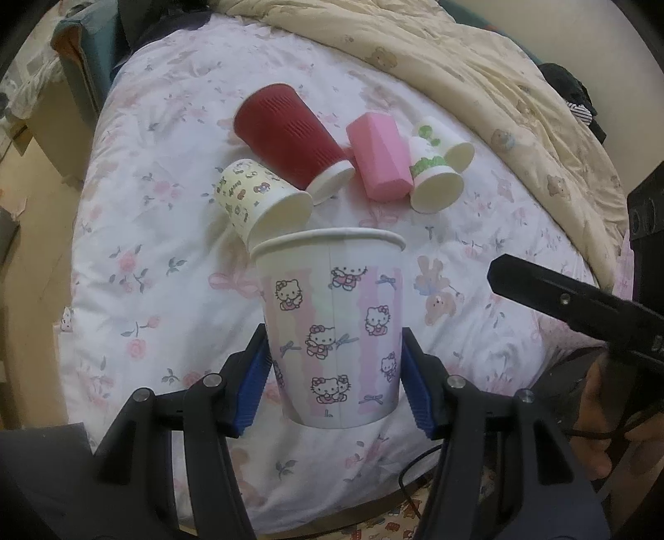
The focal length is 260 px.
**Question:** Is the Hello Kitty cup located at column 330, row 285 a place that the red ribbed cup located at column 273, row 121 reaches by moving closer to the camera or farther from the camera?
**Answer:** closer

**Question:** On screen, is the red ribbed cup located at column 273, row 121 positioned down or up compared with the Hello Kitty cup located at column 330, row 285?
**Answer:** up

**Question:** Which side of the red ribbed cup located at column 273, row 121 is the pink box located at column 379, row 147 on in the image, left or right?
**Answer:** right

